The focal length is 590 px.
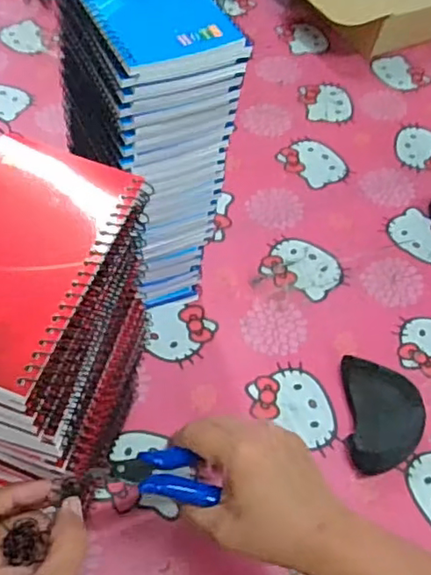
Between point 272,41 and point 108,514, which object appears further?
point 272,41

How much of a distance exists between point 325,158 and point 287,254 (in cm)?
17.0

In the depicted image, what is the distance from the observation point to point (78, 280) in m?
0.265

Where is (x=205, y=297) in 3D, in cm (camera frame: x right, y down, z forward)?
(-1.1, 1.0, 61.2)

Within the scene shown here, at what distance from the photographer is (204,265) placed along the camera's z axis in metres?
0.636

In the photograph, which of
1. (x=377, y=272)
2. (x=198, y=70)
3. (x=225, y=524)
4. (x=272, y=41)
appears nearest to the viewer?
(x=225, y=524)

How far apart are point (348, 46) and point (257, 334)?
0.529 meters

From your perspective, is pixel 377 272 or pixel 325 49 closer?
pixel 377 272

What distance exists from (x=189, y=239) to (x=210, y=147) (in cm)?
9.8

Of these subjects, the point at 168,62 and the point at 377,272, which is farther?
the point at 377,272

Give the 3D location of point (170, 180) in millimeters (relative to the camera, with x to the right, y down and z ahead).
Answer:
(-35, -84, 461)

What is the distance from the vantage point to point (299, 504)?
1.155 ft

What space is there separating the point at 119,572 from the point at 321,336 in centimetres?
28.8

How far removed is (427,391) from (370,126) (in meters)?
0.387

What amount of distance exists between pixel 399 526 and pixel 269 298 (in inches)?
9.44

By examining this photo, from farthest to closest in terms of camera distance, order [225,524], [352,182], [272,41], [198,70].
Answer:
[272,41]
[352,182]
[198,70]
[225,524]

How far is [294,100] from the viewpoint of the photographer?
81.7 centimetres

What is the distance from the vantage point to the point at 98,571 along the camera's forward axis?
453 mm

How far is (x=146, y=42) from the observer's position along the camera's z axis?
1.226 feet

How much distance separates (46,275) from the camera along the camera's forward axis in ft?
0.877

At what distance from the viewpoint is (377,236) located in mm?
697

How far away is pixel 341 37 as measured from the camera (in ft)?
2.959

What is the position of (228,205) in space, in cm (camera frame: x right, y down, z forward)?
(1.4, -9.5, 68.9)
